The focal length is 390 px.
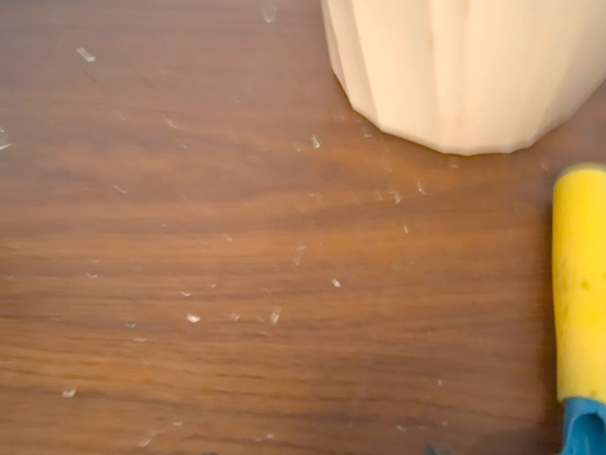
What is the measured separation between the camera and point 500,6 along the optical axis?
0.144 m

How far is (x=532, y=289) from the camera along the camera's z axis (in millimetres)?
178

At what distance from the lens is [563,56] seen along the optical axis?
16.2cm

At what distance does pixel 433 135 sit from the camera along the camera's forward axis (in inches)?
7.91

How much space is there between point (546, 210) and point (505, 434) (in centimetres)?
11.4

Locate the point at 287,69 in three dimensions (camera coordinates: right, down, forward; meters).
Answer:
(-0.011, -0.104, 0.286)

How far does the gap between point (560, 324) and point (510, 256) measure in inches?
1.69

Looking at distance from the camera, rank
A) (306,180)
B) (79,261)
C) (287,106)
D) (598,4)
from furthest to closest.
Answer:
(287,106) > (306,180) > (79,261) > (598,4)

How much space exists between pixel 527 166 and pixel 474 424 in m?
0.142

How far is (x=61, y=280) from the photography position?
0.187 meters

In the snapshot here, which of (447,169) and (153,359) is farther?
(447,169)

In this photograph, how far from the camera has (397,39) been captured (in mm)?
170

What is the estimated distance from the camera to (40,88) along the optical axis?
279 mm

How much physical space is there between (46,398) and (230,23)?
0.917 feet

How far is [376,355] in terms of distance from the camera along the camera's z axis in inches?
6.37

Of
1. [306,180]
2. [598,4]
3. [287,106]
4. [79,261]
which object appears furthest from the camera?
[287,106]

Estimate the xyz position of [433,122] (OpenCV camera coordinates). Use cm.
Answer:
(6.4, -4.7, 19.4)

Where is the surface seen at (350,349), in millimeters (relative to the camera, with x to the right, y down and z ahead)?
(20, 49, 164)

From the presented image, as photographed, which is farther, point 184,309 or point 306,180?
point 306,180

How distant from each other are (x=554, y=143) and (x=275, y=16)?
22.7cm

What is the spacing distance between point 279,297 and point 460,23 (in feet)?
0.415

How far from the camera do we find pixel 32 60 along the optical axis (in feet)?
0.980

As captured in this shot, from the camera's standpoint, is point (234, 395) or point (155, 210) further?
point (155, 210)
